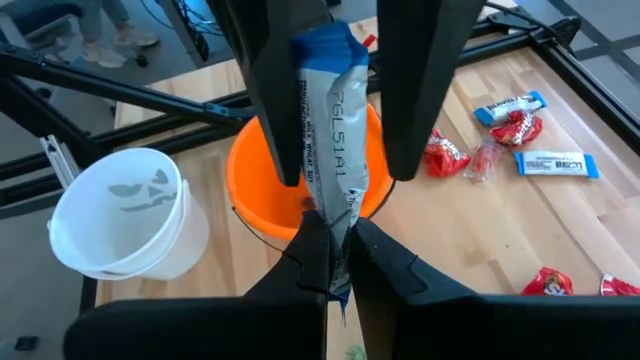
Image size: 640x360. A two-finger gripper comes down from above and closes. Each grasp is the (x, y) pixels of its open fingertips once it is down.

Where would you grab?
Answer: [[550, 150], [558, 183]]

